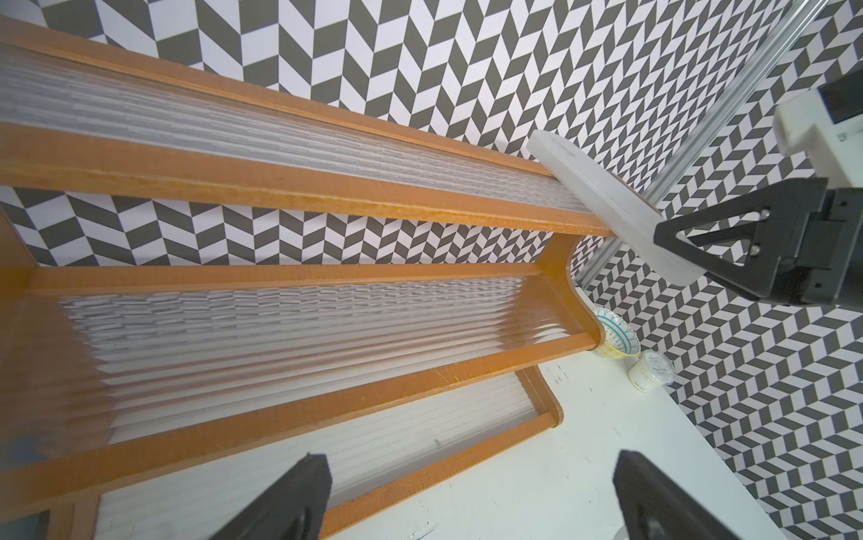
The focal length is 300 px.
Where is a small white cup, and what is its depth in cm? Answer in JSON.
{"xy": [651, 372], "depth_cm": 59.6}
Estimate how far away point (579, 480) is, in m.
0.436
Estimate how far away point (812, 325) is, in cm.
52.8
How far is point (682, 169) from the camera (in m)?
0.653
